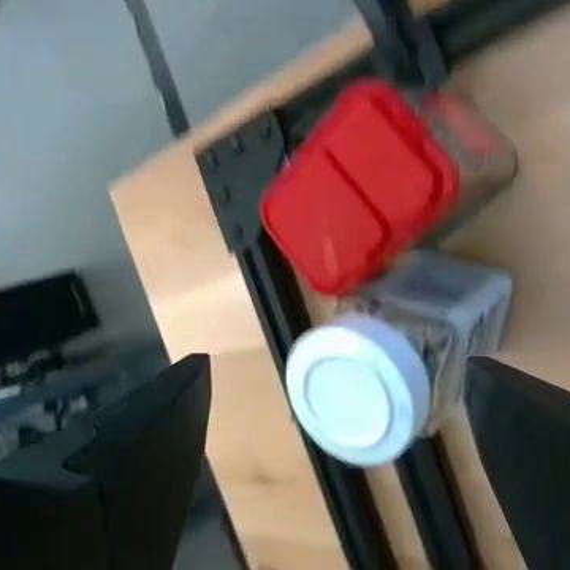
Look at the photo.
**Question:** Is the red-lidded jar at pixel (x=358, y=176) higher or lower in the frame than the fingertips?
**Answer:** higher

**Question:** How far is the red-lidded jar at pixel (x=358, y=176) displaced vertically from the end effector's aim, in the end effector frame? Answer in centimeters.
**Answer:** 3.4 up

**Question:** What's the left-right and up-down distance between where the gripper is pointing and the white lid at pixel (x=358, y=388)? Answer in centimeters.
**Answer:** 1.4 to the right; 2.3 down

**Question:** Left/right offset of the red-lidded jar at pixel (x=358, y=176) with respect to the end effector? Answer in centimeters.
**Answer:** 1.6 to the right

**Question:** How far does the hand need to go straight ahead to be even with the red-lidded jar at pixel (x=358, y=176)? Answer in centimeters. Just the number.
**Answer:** 6.7

